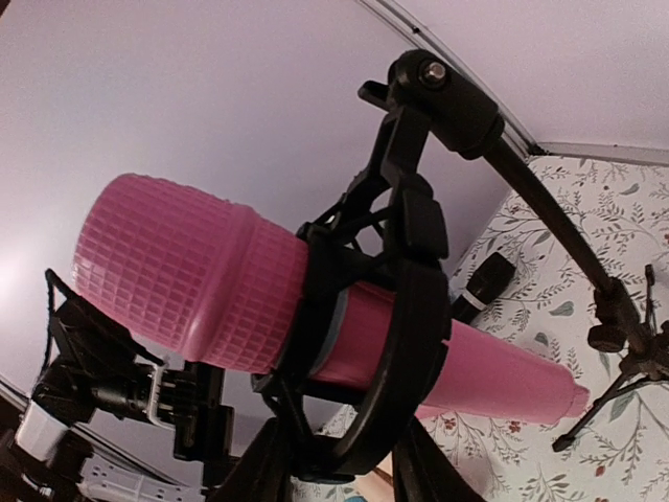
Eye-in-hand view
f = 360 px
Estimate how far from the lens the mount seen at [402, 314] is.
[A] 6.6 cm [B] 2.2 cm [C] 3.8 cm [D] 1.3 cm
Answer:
A
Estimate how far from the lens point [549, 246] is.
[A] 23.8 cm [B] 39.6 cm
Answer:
B
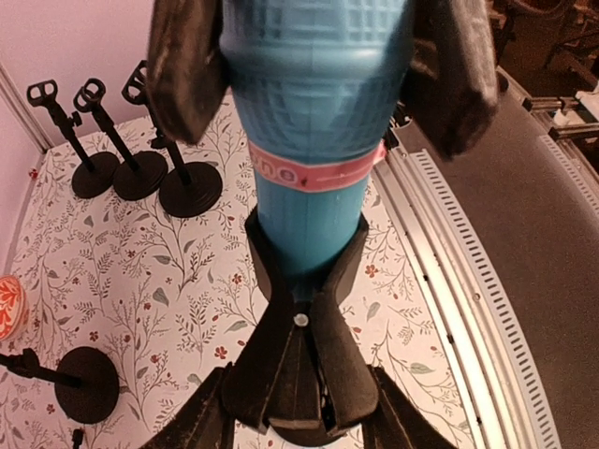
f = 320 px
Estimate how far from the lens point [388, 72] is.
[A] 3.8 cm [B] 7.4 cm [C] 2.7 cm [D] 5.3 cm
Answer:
D
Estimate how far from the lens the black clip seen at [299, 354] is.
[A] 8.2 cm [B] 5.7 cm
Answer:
A
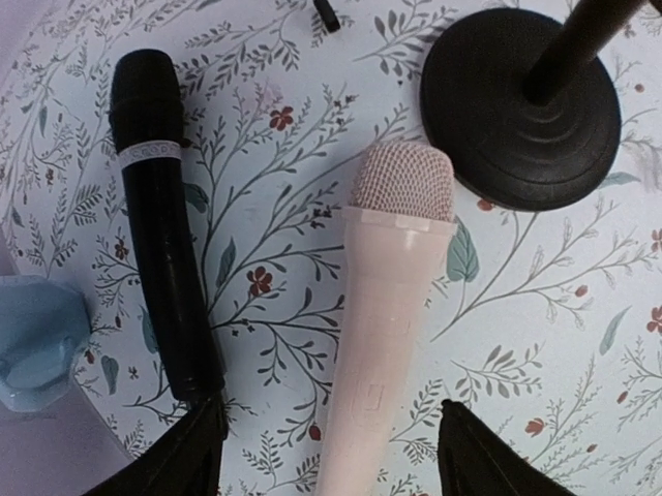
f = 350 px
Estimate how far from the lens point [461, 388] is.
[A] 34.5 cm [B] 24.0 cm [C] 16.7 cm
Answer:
C
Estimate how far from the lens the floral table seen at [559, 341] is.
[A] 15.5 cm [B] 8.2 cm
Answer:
A
